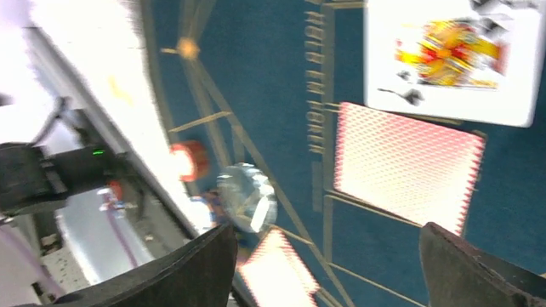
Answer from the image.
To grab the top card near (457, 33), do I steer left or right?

Right

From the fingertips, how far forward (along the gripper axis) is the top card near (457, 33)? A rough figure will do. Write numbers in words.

Nine centimetres

